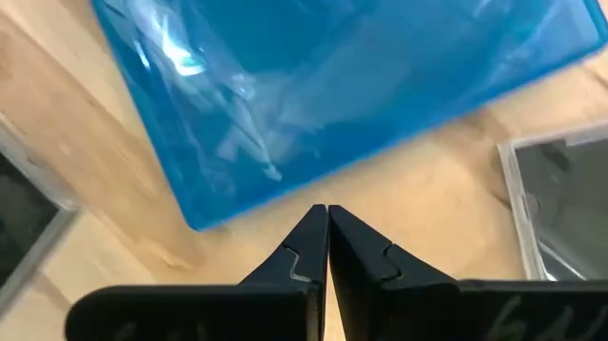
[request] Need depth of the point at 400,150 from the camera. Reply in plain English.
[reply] Judging by eye, the point at 400,150 is 12.5 cm from the camera.
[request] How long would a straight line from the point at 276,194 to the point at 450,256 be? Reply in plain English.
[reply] The distance separating the point at 276,194 and the point at 450,256 is roughly 7.5 cm.
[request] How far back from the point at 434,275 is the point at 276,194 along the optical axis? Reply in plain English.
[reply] The point at 276,194 is farther from the camera than the point at 434,275 by 7.1 cm.
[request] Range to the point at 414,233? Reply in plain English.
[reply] The depth at the point at 414,233 is 12.6 cm.
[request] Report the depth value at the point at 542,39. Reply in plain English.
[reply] The depth of the point at 542,39 is 11.4 cm.
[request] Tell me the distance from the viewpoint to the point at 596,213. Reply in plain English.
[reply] The distance between the lens and the point at 596,213 is 11.4 cm.
